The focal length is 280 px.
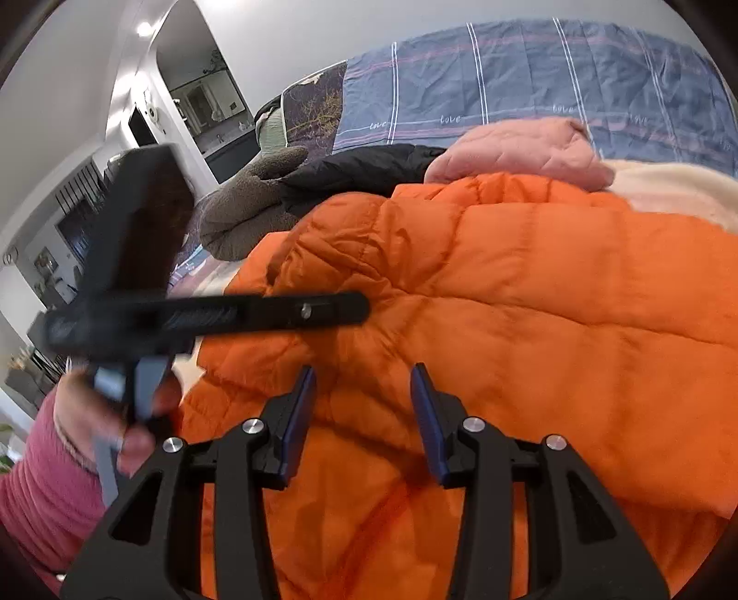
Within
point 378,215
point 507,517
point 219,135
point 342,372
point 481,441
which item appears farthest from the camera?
point 219,135

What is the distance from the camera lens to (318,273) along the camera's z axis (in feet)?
0.518

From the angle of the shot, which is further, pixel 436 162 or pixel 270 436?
pixel 436 162

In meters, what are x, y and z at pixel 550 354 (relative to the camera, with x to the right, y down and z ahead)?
(0.086, 0.026, 0.110)

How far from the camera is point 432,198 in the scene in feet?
0.760

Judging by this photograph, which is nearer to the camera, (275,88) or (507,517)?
(507,517)

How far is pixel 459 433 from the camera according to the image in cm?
7.1

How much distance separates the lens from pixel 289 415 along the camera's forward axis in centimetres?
8.3

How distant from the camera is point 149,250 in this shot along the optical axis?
0.101 m

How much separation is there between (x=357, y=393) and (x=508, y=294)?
0.311 feet

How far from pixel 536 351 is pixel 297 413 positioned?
107mm

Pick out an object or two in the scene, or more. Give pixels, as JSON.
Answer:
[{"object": "blue plaid cover", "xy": [530, 78]}]

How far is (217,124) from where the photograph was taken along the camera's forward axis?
2886 millimetres

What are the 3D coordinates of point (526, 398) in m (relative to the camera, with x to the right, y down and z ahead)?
(0.071, 0.044, 0.105)

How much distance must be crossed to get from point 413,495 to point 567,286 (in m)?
0.129

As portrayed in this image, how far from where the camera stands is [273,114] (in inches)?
47.95

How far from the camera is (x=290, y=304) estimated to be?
11.5 cm

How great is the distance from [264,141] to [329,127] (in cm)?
51.5
